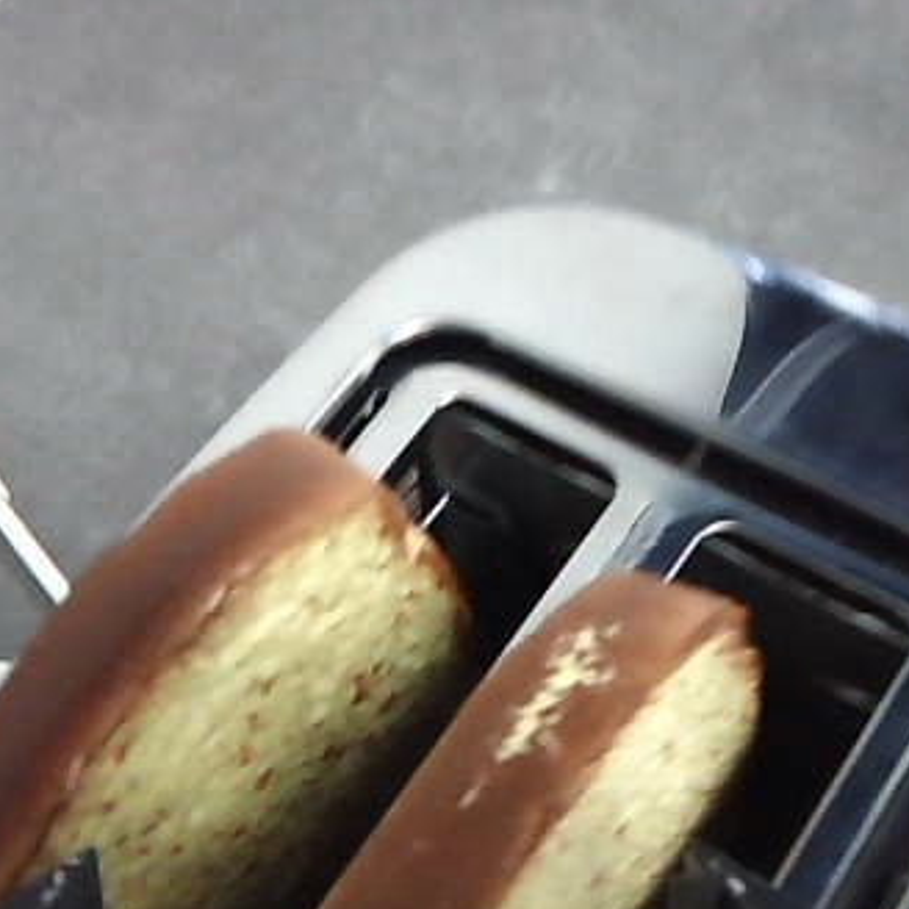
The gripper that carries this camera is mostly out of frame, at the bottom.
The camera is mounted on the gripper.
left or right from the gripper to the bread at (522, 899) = Right.
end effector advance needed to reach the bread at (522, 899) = 1.2 centimeters.
